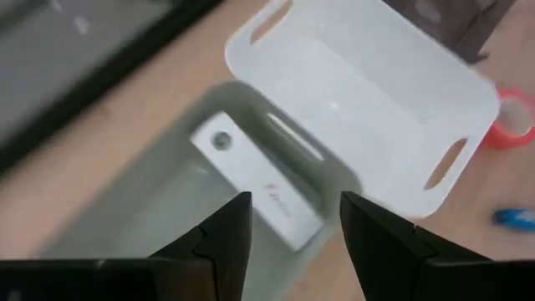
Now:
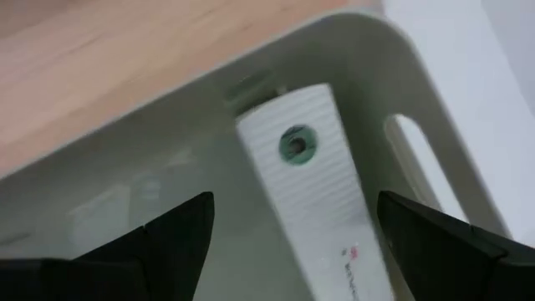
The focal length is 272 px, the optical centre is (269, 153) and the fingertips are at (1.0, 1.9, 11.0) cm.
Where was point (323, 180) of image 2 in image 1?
[242, 154]
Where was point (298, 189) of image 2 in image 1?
[230, 161]
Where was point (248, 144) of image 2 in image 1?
[199, 147]
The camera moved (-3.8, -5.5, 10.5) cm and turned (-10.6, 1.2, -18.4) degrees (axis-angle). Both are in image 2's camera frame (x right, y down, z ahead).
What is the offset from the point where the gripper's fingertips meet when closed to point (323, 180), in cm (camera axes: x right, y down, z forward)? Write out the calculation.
Match in image 1: (242, 154)
Lens distortion: small
With the camera's turn undone = (242, 154) rotated by (10.6, -1.2, 18.4) degrees = (245, 94)
Disparity in y = 94 - 180 = -86 px
Pixels from centre = 94 - 153 = -59 px
Depth = (focal length × move down - pixels from centre × move ahead) / disparity = (272 × (-5.5) - (-59) × 10.5) / (-86) = (-1496 - (-619.5)) / (-86) = -876.5 / (-86) = 10.2 cm
Right of the camera = (x - centre x) × depth / focal length = (323 - 269) × 10.2 / 272 = 2.0 cm
Down from the camera = (y - centre y) × depth / focal length = (180 - 153) × 10.2 / 272 = 1.0 cm
From the fingertips = (right, down, depth) - fingertips = (2.0, 1.0, 10.2) - (1.0, 1.9, 11.0) = (1.0, -0.9, -0.8) cm
Between the fingers? maybe
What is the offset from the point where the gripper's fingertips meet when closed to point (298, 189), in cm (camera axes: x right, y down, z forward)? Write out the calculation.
Match in image 1: (230, 161)
Lens distortion: small
With the camera's turn undone = (230, 161) rotated by (10.6, -1.2, 18.4) degrees = (231, 97)
Disparity in y = 97 - 189 = -92 px
Pixels from centre = 97 - 153 = -56 px
Depth = (focal length × move down - pixels from centre × move ahead) / disparity = (272 × (-5.5) - (-56) × 10.5) / (-92) = (-1496 - (-588)) / (-92) = -908 / (-92) = 9.9 cm
Right of the camera = (x - centre x) × depth / focal length = (298 - 269) × 9.9 / 272 = 1.1 cm
Down from the camera = (y - centre y) × depth / focal length = (189 - 153) × 9.9 / 272 = 1.3 cm
From the fingertips = (right, down, depth) - fingertips = (1.1, 1.3, 9.9) - (1.0, 1.9, 11.0) = (0.1, -0.6, -1.1) cm
Between the fingers? yes
